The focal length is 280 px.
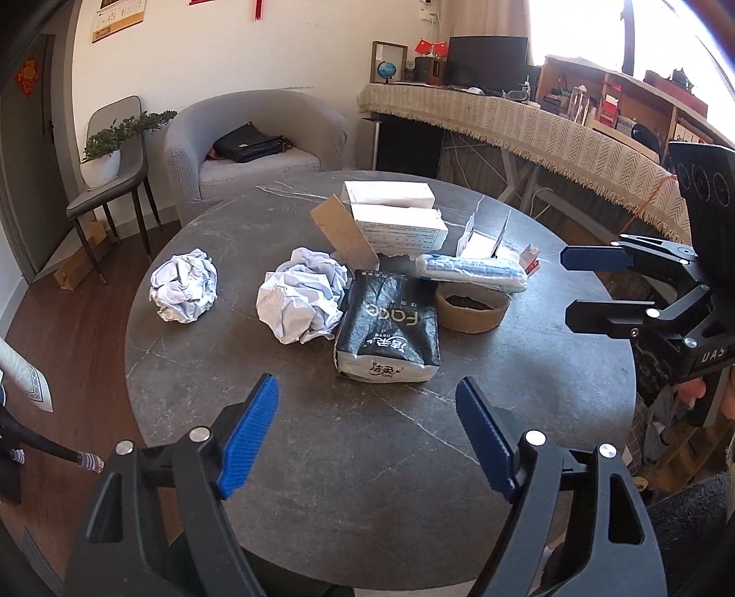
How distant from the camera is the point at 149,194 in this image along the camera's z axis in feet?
3.566

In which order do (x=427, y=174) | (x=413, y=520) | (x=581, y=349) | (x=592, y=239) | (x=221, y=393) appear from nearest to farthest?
(x=413, y=520) → (x=221, y=393) → (x=581, y=349) → (x=592, y=239) → (x=427, y=174)

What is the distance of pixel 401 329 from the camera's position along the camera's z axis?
0.152m

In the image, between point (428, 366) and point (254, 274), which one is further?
point (254, 274)

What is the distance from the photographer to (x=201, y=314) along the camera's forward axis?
0.578 feet

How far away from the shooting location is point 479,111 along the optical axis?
79.6cm

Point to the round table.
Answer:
(322, 482)

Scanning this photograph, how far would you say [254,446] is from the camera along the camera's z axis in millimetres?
82

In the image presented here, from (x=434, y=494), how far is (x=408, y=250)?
0.172 meters

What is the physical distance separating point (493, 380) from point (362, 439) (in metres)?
0.086

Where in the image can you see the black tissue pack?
[388,333]

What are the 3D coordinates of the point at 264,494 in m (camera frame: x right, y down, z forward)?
(-0.045, 0.086, 0.100)

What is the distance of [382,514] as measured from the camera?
0.325ft

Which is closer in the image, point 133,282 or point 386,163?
point 133,282

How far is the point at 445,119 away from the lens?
95.3 cm

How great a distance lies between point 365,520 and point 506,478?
7.0 cm

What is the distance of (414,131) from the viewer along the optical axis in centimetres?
137.6

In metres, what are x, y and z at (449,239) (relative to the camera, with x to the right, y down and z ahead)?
(0.085, -0.065, 0.270)

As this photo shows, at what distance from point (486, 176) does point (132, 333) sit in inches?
64.51
